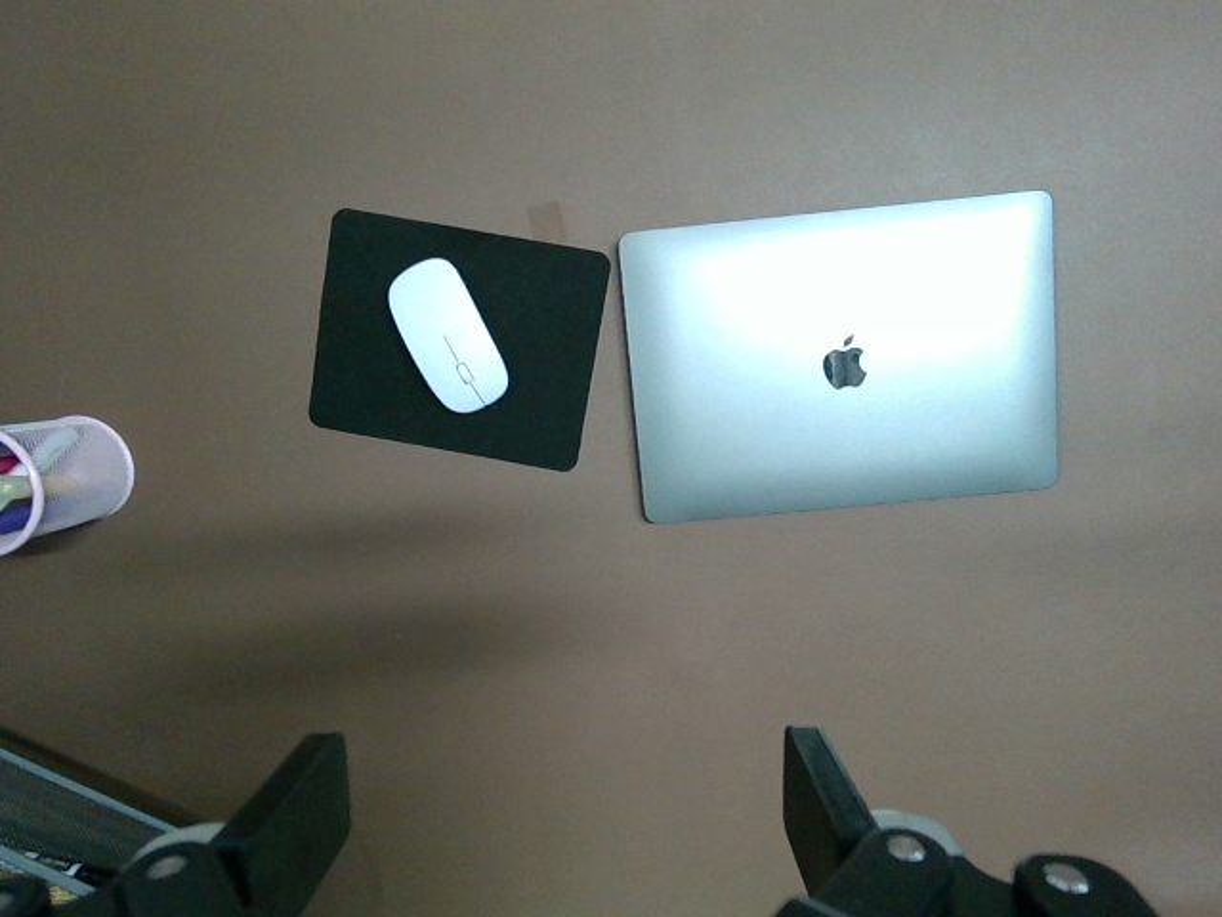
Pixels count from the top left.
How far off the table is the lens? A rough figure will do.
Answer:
55 cm
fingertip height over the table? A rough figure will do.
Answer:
39 cm
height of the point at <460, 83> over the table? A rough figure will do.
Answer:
0 cm
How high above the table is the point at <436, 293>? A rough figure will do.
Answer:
2 cm
